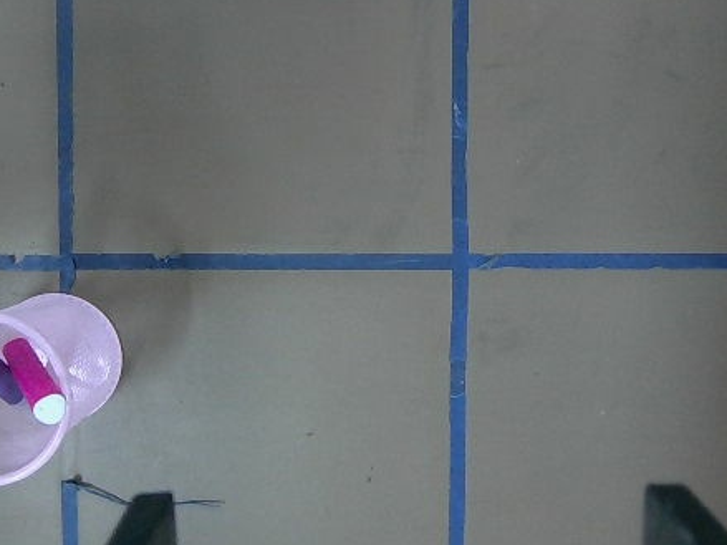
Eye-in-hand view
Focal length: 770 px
Operator: does point [386, 93] sit further than 0.6m away from the lens
Robot: No.
Operator: What is the distance between the camera and point [378, 22], in m?
Robot: 0.466m.
Operator: Need depth of point [143, 317] from the camera. Measure in m.
Robot: 0.485m.
Operator: What's the range from the camera to point [275, 133], in m?
Robot: 0.473m.
Operator: In this picture, how far from the camera is point [192, 479], in m?
Robot: 0.497m.
Operator: Camera distance of point [489, 146], in m?
Robot: 0.475m.
